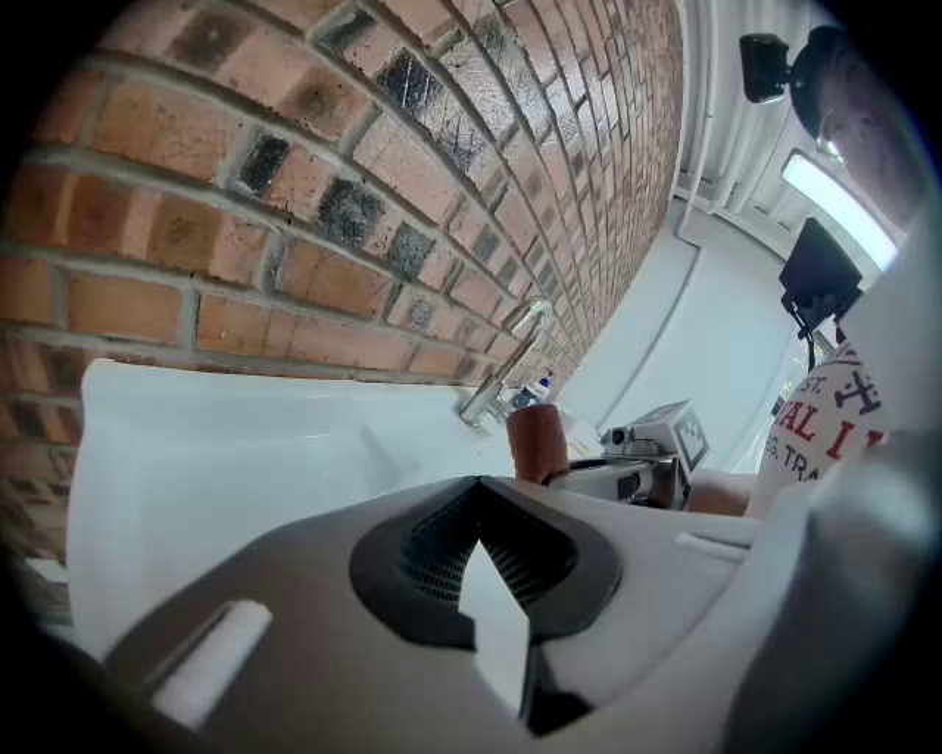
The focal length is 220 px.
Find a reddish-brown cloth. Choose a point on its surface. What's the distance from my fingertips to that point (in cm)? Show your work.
Where the fingertips would meet: at (487, 476), depth ≈ 11.0 cm
Reddish-brown cloth: at (535, 427), depth ≈ 18.1 cm
Forward = object depth - fingertip depth = 18.1 - 11.0 = 7.1 cm
Right of the fingertips ≈ 4.5 cm
Down from the fingertips ≈ -0.9 cm
Distance = √(forward² + right² + down²) = √(7.1² + 4.5² + (-0.9)²) = 8.5 cm
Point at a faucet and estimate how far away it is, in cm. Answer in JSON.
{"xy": [537, 307], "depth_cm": 29.0}
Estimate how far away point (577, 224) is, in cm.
40.3
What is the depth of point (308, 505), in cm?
15.3
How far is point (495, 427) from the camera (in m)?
0.500
